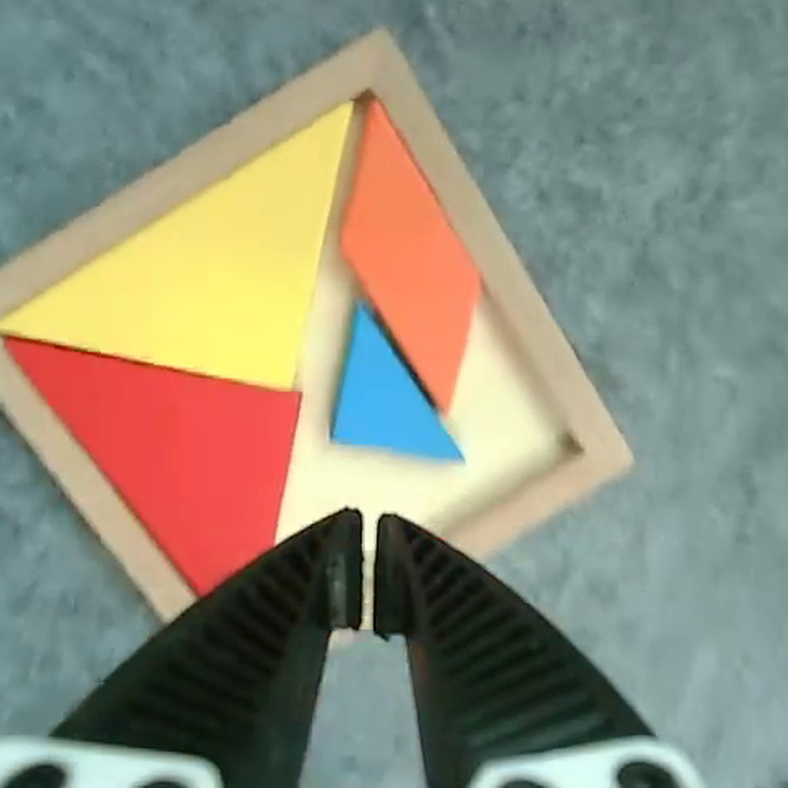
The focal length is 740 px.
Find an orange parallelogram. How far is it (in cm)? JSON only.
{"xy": [408, 270], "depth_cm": 17.6}
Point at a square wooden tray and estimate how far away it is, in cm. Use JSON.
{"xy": [547, 365], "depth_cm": 18.5}
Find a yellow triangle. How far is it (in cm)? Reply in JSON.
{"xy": [210, 276], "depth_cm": 17.2}
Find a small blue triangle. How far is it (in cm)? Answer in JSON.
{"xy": [384, 400], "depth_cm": 18.1}
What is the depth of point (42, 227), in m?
0.176
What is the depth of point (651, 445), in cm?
19.9
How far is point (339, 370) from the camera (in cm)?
18.6
